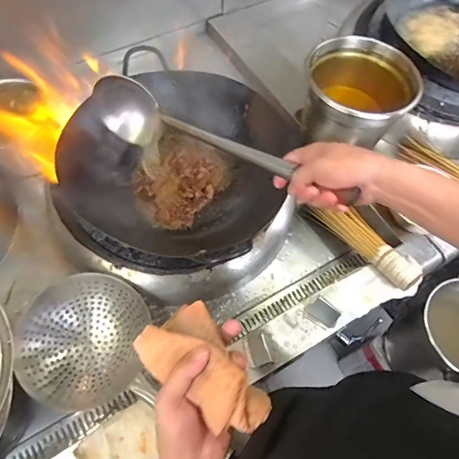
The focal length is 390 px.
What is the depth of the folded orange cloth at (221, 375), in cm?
38.4
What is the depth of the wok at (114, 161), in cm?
78.0
